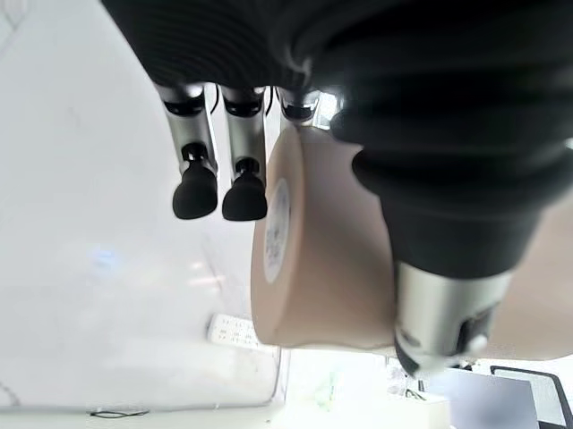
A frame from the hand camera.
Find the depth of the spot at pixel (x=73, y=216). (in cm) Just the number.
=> 56.6
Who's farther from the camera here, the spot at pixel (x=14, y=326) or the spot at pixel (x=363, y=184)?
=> spot at pixel (x=14, y=326)
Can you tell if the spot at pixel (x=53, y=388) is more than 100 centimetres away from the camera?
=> Nope.
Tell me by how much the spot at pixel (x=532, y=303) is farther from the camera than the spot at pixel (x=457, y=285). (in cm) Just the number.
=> 2.1
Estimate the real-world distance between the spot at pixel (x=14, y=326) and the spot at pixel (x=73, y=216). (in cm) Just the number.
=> 21.6
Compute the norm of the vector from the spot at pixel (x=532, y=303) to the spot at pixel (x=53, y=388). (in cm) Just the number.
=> 70.4
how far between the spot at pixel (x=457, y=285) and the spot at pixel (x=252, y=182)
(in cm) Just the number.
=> 8.5
